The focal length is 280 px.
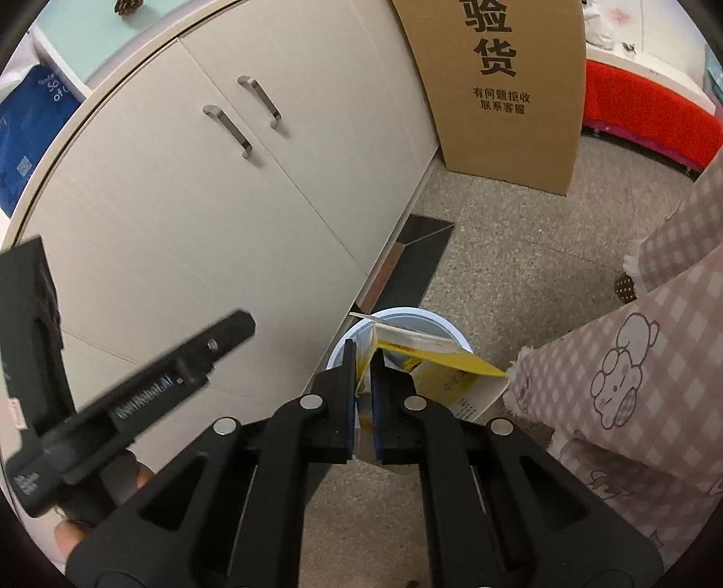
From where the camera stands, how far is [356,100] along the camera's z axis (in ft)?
1.618

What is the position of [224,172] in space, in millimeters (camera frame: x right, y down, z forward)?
(-194, -148, 337)

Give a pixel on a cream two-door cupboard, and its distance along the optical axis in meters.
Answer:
[204,217], 0.334 meters

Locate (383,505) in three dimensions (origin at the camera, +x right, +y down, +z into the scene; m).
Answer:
(0.049, 0.546, 0.506)

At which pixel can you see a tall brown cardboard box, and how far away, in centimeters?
[506,91], 51.3 centimeters

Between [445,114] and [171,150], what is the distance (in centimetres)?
71.5

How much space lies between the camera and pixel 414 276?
77.0cm

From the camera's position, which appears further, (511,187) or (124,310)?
(511,187)

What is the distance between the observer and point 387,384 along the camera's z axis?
0.091m

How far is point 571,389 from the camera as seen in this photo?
185 mm

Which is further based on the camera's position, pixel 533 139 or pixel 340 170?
pixel 533 139

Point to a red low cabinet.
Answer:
(646, 118)

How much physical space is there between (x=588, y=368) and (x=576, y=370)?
0.022 meters

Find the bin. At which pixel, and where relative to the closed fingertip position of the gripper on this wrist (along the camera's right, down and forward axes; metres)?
[407,317], offset (0.073, 0.029, 0.332)

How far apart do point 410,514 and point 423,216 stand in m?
0.842

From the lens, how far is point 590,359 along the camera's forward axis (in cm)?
16.9

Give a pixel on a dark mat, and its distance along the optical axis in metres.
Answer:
[420,258], 0.787 metres

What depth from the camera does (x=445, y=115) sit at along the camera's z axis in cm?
69.3

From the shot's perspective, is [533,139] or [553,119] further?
[533,139]

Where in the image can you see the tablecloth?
[655,362]

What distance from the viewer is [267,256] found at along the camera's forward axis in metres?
0.449

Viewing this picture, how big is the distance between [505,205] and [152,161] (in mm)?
862

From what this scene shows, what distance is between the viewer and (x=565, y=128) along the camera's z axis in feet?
1.645
